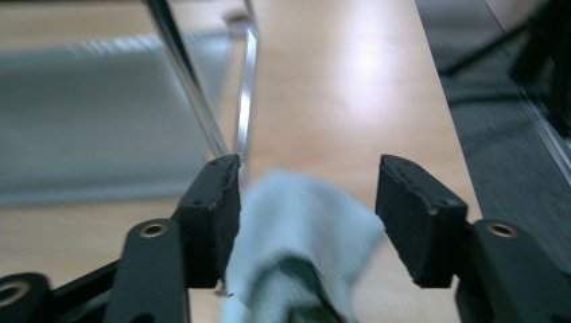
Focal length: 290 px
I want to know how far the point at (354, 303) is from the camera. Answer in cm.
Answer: Roughly 16.6 cm.
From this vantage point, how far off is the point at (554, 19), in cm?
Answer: Roughly 106.0 cm.
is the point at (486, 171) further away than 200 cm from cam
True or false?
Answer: False.
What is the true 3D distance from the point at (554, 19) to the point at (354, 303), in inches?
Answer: Roughly 56.1 in.
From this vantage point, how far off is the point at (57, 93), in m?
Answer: Roughly 0.342 m.
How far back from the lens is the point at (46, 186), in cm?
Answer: Roughly 24.7 cm.
